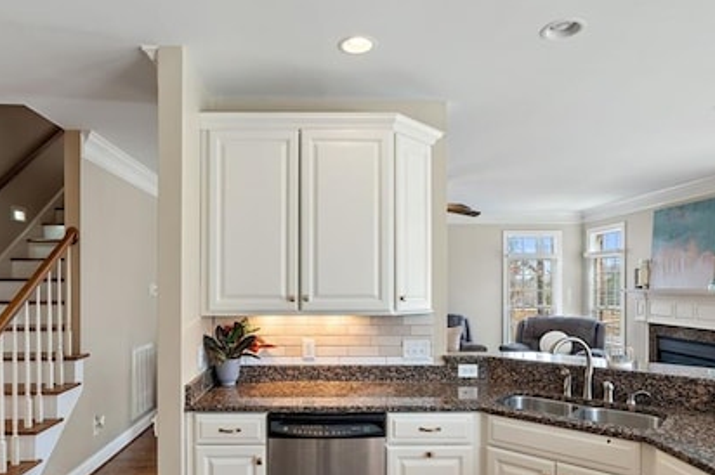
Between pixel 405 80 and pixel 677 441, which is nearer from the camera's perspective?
pixel 677 441

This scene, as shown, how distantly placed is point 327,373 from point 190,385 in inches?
34.9

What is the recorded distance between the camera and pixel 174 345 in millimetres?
2327

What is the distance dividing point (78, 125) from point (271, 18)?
2.07 metres

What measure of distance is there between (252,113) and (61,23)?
37.8 inches

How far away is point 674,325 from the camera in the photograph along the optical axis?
6.26 meters

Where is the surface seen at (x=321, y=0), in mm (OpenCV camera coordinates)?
(-149, -930, 2080)

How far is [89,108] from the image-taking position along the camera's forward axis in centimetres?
318

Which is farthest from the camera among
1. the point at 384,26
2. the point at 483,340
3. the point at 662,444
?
the point at 483,340

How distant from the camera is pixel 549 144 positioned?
4434mm

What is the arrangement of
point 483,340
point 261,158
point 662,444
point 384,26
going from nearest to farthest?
point 662,444
point 384,26
point 261,158
point 483,340

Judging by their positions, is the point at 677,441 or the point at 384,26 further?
the point at 384,26

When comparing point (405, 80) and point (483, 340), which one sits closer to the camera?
point (405, 80)

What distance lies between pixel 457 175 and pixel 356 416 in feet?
12.0

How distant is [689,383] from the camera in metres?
2.43

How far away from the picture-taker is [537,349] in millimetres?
7169

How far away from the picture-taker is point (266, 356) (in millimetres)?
3064

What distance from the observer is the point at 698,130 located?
13.2ft

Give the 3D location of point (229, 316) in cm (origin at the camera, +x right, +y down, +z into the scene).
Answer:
(-73, 46, 280)

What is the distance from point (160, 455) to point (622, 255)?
721cm

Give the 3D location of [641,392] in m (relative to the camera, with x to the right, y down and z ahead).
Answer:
(1.41, 0.78, 2.53)

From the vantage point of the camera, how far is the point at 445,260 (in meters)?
3.16

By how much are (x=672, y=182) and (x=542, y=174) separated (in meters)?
1.69
